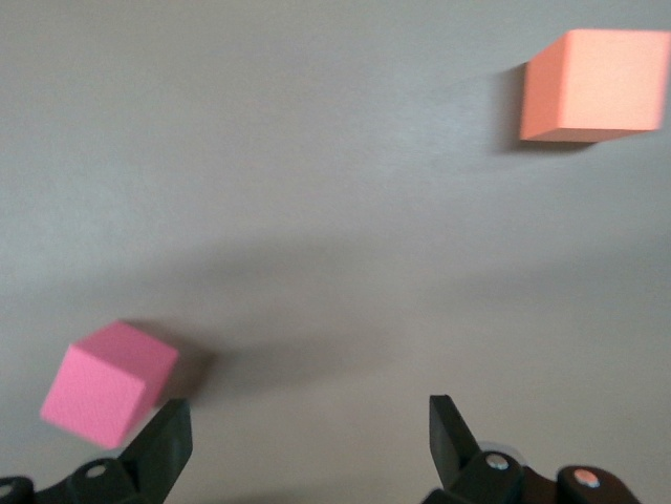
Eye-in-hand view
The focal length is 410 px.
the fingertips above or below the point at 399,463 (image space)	above
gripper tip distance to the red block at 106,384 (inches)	8
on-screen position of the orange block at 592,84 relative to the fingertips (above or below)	above
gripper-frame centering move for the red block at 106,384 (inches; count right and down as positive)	-6, 2
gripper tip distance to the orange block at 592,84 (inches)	10
